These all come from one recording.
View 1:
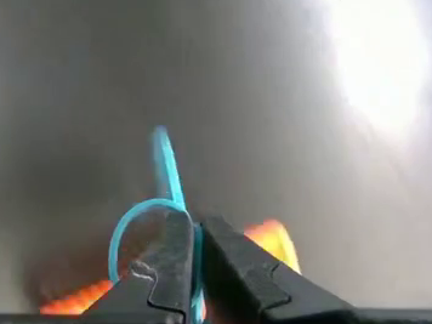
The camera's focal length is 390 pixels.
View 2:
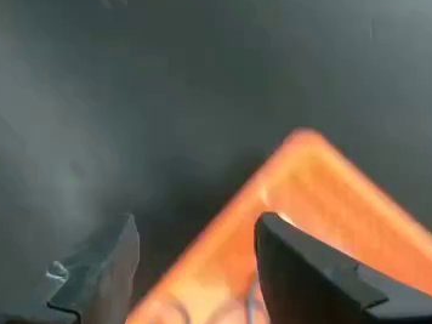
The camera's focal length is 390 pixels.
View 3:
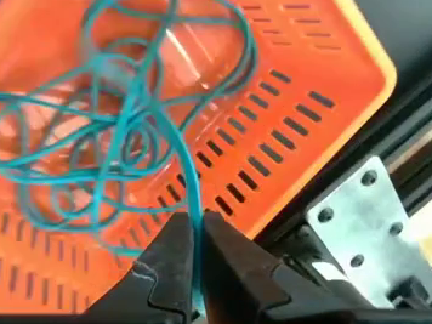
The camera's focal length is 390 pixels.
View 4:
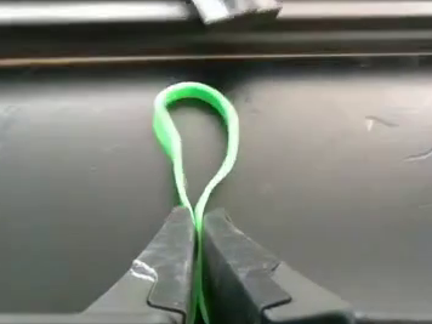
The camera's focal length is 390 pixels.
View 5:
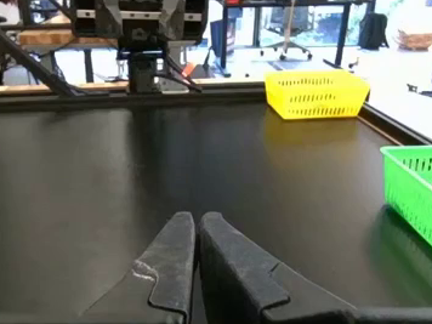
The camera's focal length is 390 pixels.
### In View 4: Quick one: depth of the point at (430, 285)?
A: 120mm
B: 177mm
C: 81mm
A

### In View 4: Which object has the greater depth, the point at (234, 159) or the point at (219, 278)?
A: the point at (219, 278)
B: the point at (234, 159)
B

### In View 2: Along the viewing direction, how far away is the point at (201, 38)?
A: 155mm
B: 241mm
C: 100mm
B

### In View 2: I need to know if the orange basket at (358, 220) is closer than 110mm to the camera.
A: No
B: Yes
A

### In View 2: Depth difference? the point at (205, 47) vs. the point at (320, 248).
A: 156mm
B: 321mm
A

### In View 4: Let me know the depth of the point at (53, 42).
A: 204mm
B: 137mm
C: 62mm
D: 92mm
B

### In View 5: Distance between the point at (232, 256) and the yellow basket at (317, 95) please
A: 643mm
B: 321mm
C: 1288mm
A

